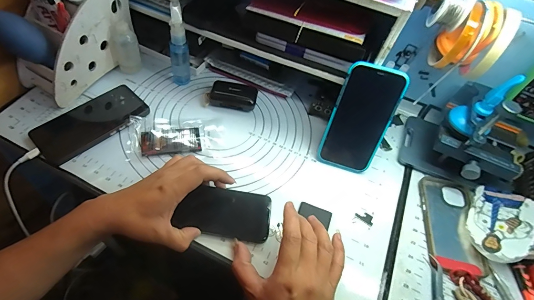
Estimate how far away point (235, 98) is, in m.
0.50
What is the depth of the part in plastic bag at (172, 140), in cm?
46.9
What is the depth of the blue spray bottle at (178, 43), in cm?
49.3
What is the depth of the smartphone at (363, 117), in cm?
43.0
